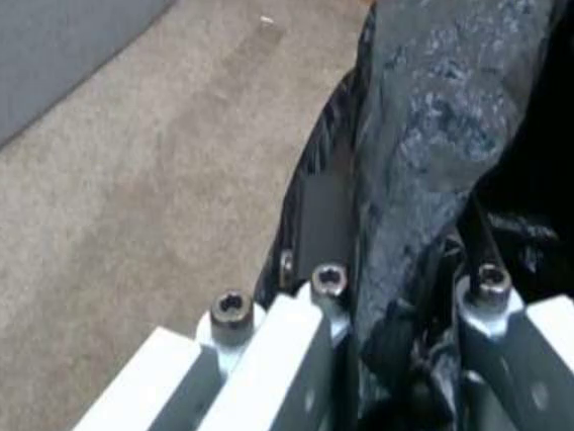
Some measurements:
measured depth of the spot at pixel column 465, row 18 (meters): 0.123
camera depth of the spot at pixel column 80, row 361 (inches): 18.8
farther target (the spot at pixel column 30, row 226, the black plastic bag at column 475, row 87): spot at pixel column 30, row 226
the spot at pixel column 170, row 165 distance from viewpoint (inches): 25.0
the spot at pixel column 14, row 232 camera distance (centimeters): 53.8
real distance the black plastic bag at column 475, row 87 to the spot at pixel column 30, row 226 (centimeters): 53.6
